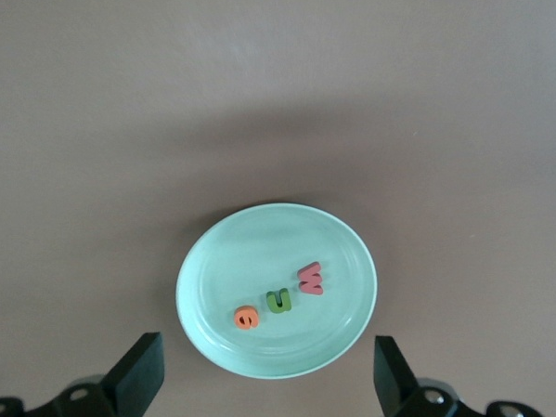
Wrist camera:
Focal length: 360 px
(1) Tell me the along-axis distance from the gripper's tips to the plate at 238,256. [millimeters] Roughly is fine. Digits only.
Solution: 197
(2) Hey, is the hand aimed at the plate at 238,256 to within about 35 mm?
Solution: No
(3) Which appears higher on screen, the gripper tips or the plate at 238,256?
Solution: The plate at 238,256
